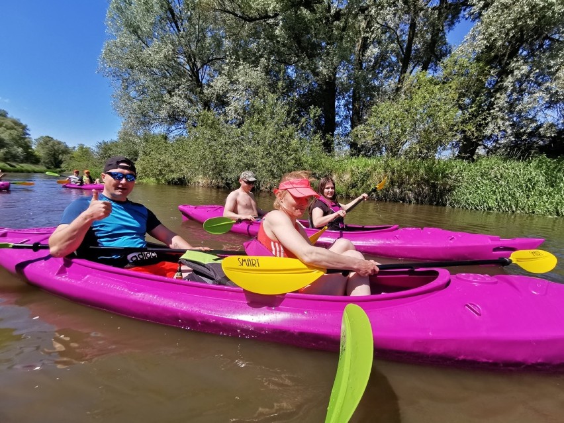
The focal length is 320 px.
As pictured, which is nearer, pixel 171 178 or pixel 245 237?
pixel 245 237

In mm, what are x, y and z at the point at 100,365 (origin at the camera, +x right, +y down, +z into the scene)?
(-1191, 1006, 2096)

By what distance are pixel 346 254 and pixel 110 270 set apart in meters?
2.04

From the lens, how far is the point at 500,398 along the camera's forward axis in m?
1.93

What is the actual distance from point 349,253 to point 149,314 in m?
1.71

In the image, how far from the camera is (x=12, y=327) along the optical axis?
2518mm

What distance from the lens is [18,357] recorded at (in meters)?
2.13

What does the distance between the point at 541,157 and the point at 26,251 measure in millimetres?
14106

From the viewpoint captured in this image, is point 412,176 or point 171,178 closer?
point 412,176

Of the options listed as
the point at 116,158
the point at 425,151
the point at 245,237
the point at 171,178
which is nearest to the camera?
the point at 116,158

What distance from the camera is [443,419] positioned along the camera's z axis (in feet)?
5.78

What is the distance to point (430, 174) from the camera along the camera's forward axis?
12398 mm

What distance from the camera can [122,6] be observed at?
18.1 meters

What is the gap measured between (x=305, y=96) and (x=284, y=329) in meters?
19.0

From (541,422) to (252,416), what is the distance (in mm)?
1578

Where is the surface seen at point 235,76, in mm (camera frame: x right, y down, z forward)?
(-2327, -6829, 16172)

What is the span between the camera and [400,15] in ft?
55.2

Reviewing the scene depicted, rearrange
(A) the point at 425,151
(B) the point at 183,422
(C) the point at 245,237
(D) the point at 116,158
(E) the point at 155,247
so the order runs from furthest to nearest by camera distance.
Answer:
(A) the point at 425,151 > (C) the point at 245,237 > (E) the point at 155,247 > (D) the point at 116,158 > (B) the point at 183,422

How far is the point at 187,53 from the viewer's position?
1905 cm

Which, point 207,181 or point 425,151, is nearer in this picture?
point 425,151

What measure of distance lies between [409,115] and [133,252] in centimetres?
1187

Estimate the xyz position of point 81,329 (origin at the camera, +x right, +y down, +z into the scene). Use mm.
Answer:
(-1580, 935, 2523)

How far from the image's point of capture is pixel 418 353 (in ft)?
7.13
